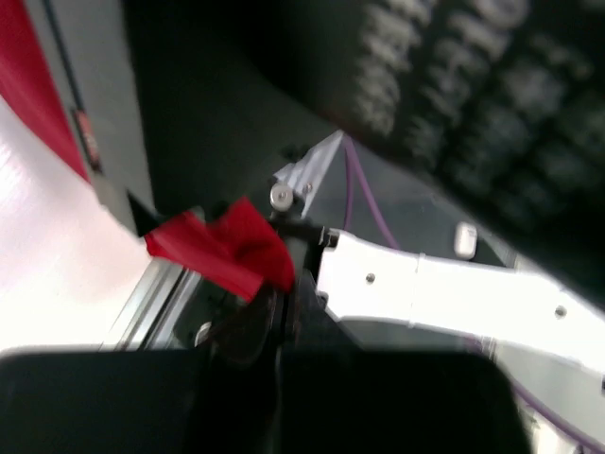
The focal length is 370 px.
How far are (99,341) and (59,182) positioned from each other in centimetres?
14.1

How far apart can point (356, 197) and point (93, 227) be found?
31.8 cm

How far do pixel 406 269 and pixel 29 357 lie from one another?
249mm

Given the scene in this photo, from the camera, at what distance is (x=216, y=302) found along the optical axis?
38.5cm

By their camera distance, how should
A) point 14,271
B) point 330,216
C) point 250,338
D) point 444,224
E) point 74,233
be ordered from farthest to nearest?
point 444,224 > point 330,216 > point 74,233 > point 14,271 > point 250,338

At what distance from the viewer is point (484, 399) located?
3.0cm

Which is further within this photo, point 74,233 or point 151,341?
point 151,341

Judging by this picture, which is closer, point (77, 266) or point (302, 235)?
point (302, 235)

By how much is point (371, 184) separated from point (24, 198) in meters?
0.395

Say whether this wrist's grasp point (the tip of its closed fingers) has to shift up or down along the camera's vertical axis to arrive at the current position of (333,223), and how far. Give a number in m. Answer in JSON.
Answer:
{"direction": "up", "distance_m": 0.027}

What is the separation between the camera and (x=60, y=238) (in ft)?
0.998

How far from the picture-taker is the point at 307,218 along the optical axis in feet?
1.507

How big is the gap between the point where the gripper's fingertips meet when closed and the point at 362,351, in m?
0.117

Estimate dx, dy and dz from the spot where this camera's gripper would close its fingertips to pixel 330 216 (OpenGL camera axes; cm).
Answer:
(3.8, 3.7, -32.9)

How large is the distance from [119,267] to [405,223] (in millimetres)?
400

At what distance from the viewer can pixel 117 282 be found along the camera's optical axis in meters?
0.330

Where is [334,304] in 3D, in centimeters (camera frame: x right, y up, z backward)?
(2.1, -5.2, -26.9)

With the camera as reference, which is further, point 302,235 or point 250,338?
point 302,235

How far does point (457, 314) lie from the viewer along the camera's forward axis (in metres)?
0.250

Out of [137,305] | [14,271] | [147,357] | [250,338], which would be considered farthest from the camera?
[137,305]

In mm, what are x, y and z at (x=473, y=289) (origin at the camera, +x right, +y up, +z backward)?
(115, -39, -251)

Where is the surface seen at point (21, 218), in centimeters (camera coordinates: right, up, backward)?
(-22.4, 1.1, -28.9)

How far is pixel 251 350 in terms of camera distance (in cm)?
6.7

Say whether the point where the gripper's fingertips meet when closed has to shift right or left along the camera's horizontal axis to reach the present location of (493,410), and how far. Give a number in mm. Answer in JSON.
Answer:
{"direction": "right", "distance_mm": 21}

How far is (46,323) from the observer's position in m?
0.299

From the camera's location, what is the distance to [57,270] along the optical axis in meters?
0.303

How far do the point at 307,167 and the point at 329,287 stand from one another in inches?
8.64
